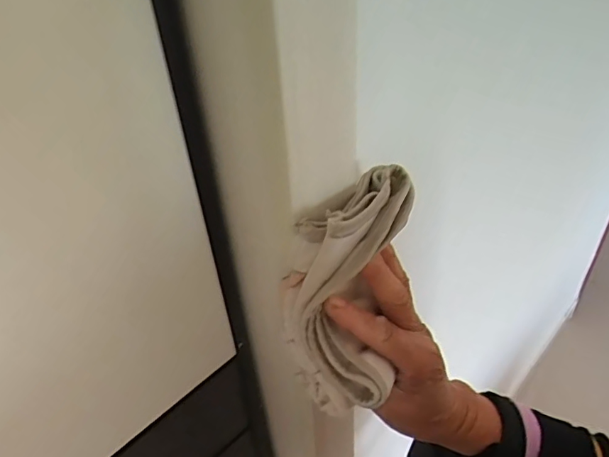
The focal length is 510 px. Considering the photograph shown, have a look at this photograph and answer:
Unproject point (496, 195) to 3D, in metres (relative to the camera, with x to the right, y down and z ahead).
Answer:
(0.622, -0.107, 1.648)

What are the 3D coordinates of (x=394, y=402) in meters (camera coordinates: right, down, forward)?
(0.060, 0.115, 0.336)

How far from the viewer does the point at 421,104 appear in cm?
115.1

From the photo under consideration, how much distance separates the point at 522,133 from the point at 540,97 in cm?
20.5

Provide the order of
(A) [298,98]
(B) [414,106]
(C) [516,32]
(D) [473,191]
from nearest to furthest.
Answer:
(A) [298,98] < (C) [516,32] < (B) [414,106] < (D) [473,191]

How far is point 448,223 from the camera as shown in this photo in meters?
1.79

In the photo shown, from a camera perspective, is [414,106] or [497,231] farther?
[497,231]

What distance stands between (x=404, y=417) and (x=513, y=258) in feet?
5.45

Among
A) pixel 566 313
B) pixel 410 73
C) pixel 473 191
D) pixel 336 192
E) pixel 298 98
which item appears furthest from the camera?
pixel 566 313

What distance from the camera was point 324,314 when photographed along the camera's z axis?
0.30 m

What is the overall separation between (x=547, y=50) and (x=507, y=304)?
1.32 metres

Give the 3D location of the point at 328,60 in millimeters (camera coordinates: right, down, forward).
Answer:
(11, -76, 232)

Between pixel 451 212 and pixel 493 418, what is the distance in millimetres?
1409

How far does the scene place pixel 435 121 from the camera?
1.25 m

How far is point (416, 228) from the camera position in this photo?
1.80 meters

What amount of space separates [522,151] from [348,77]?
52.18 inches

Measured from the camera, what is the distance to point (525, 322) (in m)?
2.08

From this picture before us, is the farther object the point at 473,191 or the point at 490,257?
the point at 490,257

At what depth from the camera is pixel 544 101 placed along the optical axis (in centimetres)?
117.1

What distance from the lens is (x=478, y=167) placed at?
1.51m

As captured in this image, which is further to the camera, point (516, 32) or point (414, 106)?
point (414, 106)

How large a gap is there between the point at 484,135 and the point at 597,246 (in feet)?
2.46

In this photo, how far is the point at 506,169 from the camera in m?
1.52
